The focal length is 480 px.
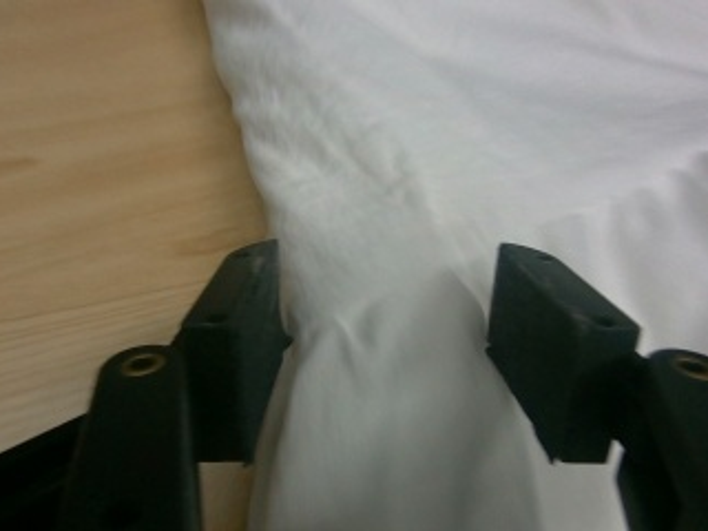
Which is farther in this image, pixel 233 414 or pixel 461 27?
pixel 461 27

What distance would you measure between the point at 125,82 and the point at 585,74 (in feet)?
0.69

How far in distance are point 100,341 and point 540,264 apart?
110 millimetres

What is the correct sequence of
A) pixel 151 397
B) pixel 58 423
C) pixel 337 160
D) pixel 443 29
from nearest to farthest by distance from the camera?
pixel 151 397 < pixel 58 423 < pixel 337 160 < pixel 443 29

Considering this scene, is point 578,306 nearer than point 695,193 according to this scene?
Yes

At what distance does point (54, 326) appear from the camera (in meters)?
0.13

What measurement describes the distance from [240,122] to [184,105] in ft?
0.08

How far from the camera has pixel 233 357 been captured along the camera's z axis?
74mm

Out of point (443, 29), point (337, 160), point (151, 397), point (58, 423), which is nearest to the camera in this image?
point (151, 397)

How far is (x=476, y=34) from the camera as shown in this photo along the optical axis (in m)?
0.24

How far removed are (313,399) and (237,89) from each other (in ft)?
0.44

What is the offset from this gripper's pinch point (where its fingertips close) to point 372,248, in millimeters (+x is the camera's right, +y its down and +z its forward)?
(-2, -12, 36)

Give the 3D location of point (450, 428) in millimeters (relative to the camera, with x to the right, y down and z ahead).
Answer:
(21, 36, 105)

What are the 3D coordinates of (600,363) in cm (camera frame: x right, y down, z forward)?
(3.8, 1.5, 7.5)

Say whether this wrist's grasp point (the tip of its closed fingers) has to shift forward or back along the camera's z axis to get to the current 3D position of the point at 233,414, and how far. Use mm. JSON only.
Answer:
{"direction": "back", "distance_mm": 35}

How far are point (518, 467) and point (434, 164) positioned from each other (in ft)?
0.37

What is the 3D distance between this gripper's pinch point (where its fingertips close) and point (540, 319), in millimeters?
37

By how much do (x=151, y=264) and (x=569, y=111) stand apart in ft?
0.61

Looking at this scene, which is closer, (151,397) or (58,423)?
(151,397)

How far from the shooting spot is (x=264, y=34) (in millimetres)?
203

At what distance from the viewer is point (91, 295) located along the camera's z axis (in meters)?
0.13

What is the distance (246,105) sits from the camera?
7.18 inches

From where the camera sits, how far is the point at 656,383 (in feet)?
0.22

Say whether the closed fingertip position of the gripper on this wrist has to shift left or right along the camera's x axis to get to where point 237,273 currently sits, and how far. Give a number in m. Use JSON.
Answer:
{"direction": "left", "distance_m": 0.030}

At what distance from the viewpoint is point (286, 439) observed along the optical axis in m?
0.10

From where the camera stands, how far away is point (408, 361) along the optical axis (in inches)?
4.67

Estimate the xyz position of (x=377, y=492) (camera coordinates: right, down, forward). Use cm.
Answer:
(0.5, 4.5, 9.5)
